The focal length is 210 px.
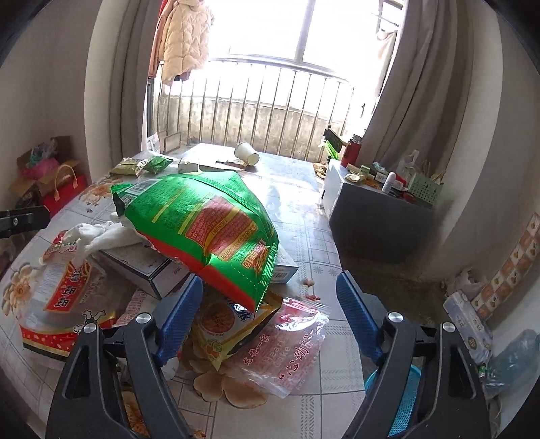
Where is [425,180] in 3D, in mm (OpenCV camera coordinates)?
(799, -219, 818)

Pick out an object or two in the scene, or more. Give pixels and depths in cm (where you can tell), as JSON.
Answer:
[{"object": "blue basket", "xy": [402, 405]}, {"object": "cluttered side cabinet", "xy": [378, 216], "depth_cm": 89.8}, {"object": "yellow wrapper", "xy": [229, 324], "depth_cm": 18.6}, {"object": "clear red-printed bag", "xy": [286, 352]}]

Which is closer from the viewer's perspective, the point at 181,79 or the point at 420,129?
the point at 420,129

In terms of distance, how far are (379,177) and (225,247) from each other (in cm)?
98.1

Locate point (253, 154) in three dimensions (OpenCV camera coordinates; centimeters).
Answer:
(-5.4, -24.4, 70.9)

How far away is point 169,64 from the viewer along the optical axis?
1.13 m

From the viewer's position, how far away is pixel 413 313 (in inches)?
30.67

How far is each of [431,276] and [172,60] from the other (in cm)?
238.4

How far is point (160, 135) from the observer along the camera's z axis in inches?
69.73

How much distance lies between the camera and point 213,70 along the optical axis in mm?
1620

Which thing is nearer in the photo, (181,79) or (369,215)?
(369,215)

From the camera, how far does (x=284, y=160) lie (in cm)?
82.7

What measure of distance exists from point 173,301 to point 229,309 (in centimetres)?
13.1

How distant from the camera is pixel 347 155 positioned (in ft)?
3.30

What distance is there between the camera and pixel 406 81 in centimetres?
72.6

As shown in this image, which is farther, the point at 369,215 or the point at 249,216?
the point at 369,215

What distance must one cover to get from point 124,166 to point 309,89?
183.7cm

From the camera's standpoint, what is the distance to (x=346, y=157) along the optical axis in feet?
3.33
